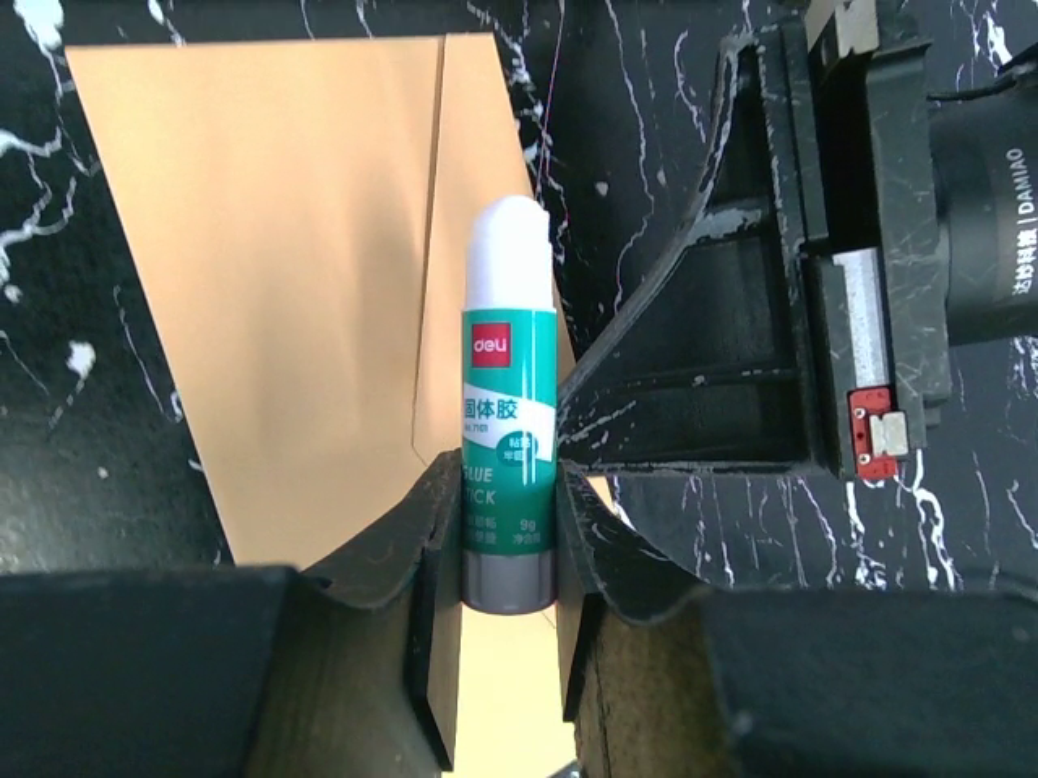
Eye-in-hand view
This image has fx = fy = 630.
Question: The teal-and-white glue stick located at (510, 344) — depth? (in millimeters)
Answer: 121 millimeters

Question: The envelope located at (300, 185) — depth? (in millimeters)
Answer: 162 millimeters

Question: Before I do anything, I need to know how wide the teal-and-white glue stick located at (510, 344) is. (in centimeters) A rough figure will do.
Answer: 2 centimeters

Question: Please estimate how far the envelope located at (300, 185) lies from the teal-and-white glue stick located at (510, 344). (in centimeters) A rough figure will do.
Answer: 8 centimeters

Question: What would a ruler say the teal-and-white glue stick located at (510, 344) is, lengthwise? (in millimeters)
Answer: 80 millimeters

